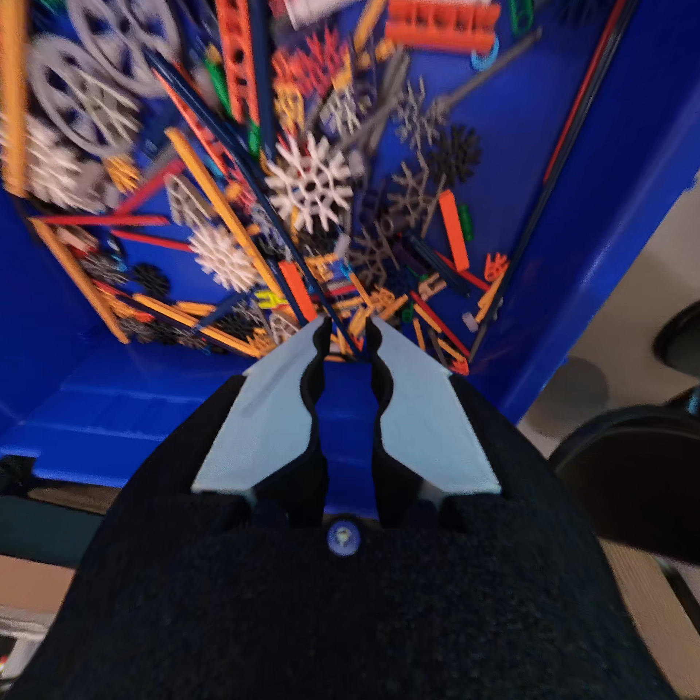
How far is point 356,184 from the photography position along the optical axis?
0.140 m

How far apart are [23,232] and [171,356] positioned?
9.7 cm

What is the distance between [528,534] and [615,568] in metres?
0.501

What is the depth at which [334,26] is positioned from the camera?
109 mm

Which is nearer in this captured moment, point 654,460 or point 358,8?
point 358,8

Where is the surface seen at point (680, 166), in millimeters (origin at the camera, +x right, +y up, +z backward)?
(100, 55, -89)

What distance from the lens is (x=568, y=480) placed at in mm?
155

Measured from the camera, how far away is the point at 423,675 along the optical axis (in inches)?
1.48

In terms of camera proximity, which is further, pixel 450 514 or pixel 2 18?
pixel 2 18

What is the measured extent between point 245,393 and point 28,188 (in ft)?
0.563

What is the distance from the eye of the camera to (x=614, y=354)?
7.74 inches

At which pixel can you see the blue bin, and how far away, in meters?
(94, 397), 0.182 meters

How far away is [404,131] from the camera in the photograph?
125 millimetres

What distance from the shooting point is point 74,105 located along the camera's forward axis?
127 mm

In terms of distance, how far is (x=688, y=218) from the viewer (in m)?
0.142

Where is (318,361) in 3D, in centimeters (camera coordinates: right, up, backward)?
(-1.1, -0.4, -10.2)

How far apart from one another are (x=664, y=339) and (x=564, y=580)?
0.694ft

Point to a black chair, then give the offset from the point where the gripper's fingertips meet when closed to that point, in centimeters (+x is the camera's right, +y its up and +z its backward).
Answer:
(625,473), offset (14.4, -8.0, -0.2)

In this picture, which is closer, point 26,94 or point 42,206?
point 26,94

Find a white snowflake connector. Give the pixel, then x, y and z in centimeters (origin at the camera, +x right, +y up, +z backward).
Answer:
[310,185], at (-1.8, 7.7, -13.8)
